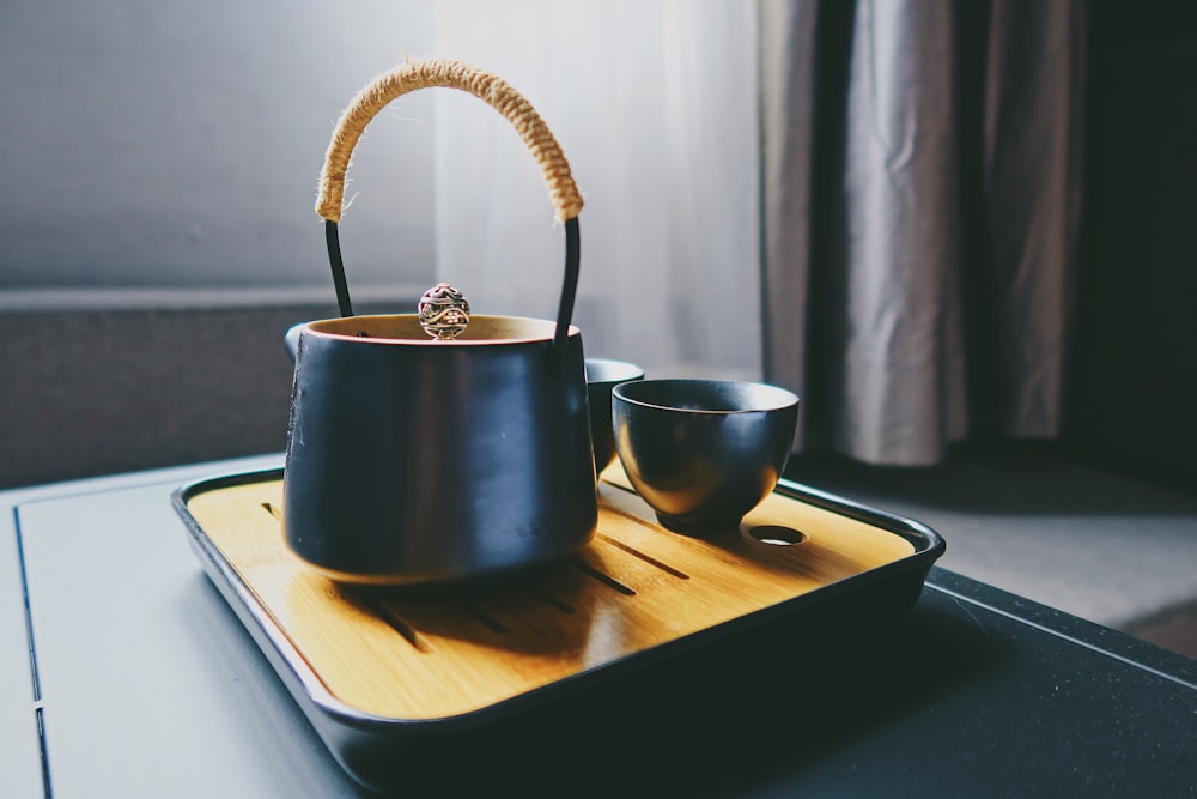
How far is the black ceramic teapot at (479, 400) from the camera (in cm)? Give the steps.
Edge pixels: (440, 62), (440, 582)
Physical size ~ 20.3 cm
Size in pixels = 582 - 62 = 520 px
Focal length ~ 820 px
Depth = focal length * physical size / size in pixels = 820 * 20.3 / 520 = 32.0 cm
